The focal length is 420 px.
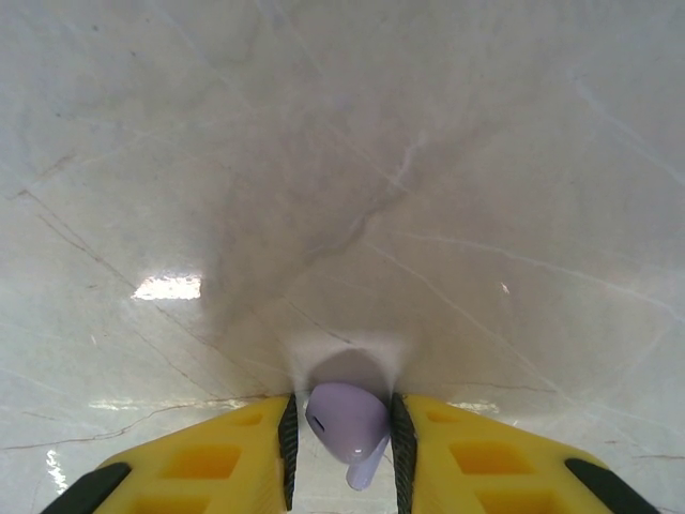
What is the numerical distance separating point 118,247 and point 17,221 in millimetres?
17

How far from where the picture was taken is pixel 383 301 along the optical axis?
0.08 meters

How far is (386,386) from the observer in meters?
0.09

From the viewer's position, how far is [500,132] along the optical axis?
6.2 centimetres

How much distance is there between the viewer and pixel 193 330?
0.08 meters

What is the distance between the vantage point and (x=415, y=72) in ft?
0.19

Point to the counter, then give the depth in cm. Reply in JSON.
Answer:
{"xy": [343, 161], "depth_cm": 6.5}

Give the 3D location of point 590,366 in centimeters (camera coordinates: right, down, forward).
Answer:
(5.1, 2.2, 8.5)

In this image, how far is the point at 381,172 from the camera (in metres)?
0.07

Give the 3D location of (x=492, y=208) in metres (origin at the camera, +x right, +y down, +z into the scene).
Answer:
(0.025, -0.008, 0.068)

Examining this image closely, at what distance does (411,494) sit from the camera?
7.3cm

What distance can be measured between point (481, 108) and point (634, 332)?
0.06 meters

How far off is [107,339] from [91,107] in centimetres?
4.5

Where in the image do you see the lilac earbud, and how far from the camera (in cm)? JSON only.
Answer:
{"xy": [345, 419], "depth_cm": 8.4}

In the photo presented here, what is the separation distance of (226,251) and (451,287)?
0.04m

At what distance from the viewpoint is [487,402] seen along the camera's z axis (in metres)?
0.09
